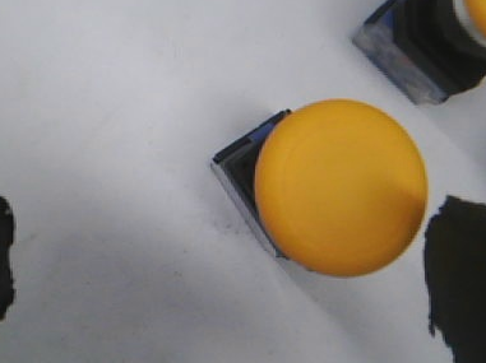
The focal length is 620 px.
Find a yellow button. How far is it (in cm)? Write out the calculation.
Location: (339, 186)
Edge pixels: (341, 99), (341, 277)
Apparent size = 277 - 99 = 178 px
True size: about 3.8 cm
Distance from the camera = focal length * true size / apparent size = 620 * 3.8 / 178 = 13.2 cm
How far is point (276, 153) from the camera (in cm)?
13.6
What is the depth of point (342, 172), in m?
0.136
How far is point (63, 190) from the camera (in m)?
0.198
